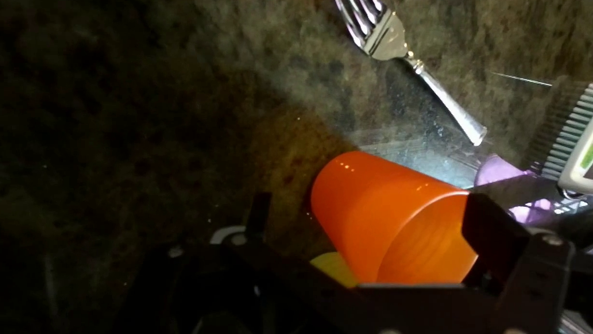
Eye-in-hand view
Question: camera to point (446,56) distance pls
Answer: 24.6 cm

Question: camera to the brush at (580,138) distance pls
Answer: 34.0 cm

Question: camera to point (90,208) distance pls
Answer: 17.9 cm

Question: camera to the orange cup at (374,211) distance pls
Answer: 17.7 cm

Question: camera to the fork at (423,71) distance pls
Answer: 23.3 cm

